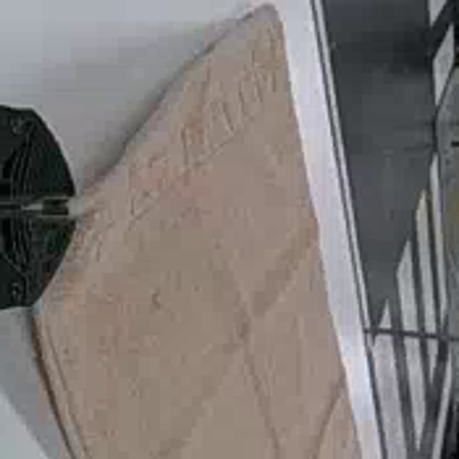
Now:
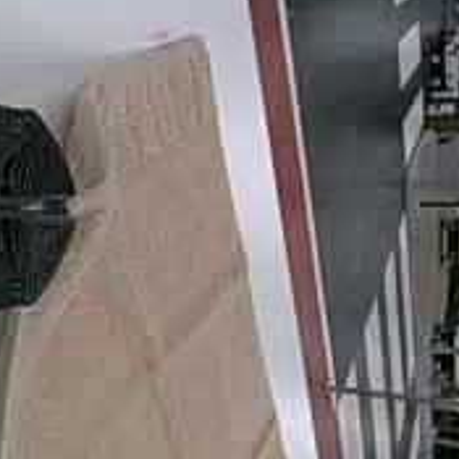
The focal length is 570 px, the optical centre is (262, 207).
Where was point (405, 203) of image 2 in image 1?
[435, 144]
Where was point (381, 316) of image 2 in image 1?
[414, 258]
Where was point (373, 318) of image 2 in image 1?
[406, 262]
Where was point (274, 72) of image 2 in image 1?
hidden
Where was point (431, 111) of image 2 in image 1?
out of view
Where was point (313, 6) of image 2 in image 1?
out of view
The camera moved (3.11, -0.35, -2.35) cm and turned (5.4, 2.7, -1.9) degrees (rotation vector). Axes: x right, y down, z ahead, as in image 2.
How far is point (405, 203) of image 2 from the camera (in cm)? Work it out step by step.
Match in image 1: (435, 144)
Lens distortion: small
Corrected for the turn = (435, 144) rotated by (-5.4, -2.7, 1.9) degrees = (406, 204)
Parallax in x = 406 - 405 = 1 px, too small to triangulate
Estimated depth ≈ 674.4 cm
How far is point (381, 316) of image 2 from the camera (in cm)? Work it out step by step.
Match in image 1: (414, 258)
Lens distortion: small
Corrected for the turn = (414, 258) rotated by (-5.4, -2.7, 1.9) degrees = (385, 316)
Parallax in x = 385 - 381 = 4 px, too small to triangulate
Estimated depth ≈ 544.4 cm
